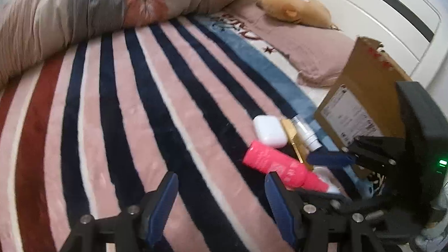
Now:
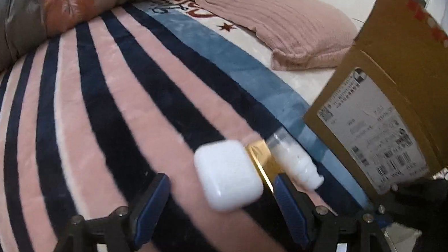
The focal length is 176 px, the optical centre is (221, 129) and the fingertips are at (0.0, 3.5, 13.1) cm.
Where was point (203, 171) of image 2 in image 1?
[260, 130]
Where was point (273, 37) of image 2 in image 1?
[300, 62]
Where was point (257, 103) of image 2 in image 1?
[287, 102]
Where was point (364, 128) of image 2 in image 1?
[348, 120]
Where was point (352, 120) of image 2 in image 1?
[341, 115]
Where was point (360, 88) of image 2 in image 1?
[344, 96]
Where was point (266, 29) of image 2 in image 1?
[296, 55]
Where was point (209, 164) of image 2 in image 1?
[263, 126]
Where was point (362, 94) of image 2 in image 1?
[345, 100]
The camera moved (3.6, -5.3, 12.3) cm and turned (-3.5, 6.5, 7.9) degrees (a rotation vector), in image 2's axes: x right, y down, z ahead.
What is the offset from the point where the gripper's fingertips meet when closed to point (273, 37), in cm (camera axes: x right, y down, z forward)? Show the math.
Same point in image 1: (300, 62)
Lens distortion: too large to triangulate
Depth ~ 24.7 cm
Right of the camera ~ 8.3 cm
Down from the camera ~ -14.9 cm
Offset = (right, down, depth) - fingertips = (8.3, -14.9, 24.7) - (0.0, 3.5, 13.1) = (8.3, -18.4, 11.6) cm
Between the fingers? no
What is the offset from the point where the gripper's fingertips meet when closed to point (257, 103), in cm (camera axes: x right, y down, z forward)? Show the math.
Same point in image 1: (287, 102)
Lens distortion: too large to triangulate
Depth ~ 18.8 cm
Right of the camera = (x - centre x) * depth / focal length = (257 - 221) * 18.8 / 176 = 3.8 cm
Down from the camera = (y - centre y) * depth / focal length = (103 - 129) * 18.8 / 176 = -2.8 cm
Offset = (right, down, depth) - fingertips = (3.8, -2.8, 18.8) - (0.0, 3.5, 13.1) = (3.8, -6.3, 5.7) cm
Between the fingers? no
